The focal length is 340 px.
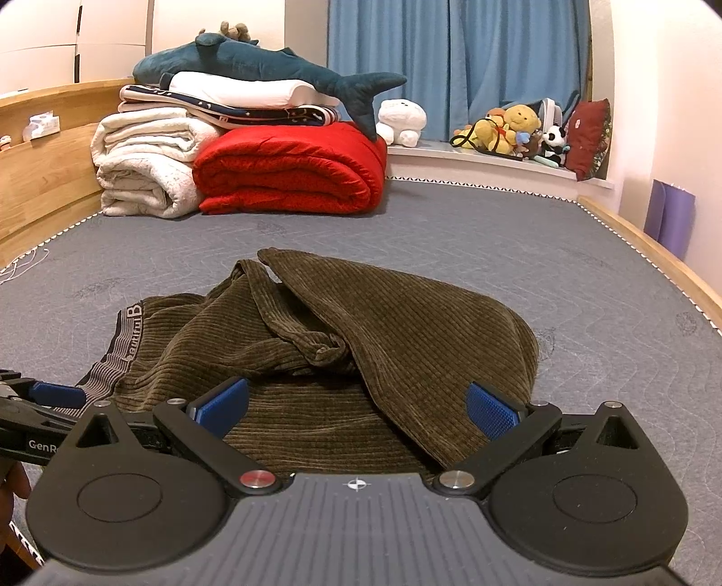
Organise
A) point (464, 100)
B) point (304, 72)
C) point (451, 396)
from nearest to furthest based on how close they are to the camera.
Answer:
point (451, 396) < point (304, 72) < point (464, 100)

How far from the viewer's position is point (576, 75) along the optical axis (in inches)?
54.17

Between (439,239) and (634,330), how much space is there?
1.589 ft

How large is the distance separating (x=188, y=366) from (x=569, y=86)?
2.30 m

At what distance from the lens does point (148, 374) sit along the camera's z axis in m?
0.32

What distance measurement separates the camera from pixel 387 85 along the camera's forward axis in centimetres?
84.3

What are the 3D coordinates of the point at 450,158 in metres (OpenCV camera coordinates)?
(0.376, -0.605, 1.273)

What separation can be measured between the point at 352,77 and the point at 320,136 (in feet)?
0.85

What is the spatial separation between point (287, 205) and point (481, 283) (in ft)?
2.01

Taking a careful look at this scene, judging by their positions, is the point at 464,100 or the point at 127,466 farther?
the point at 464,100

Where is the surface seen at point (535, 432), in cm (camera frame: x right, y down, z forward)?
(4.4, 3.2, 7.2)

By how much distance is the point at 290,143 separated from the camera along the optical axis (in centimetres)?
82.0

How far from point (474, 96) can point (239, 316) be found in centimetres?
192.0

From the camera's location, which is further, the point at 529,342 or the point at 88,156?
the point at 88,156

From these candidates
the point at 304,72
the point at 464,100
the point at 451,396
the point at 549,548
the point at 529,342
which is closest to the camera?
the point at 549,548

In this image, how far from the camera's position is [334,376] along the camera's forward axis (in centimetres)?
37.1

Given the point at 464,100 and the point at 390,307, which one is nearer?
the point at 390,307

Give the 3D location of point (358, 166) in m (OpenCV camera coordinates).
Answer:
(-0.003, -0.372, 0.854)

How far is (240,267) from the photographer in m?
0.50

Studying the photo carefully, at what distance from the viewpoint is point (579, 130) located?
43.85 inches

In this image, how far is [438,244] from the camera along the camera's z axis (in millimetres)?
747

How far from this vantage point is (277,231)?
32.63 inches

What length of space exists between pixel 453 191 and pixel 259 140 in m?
0.75
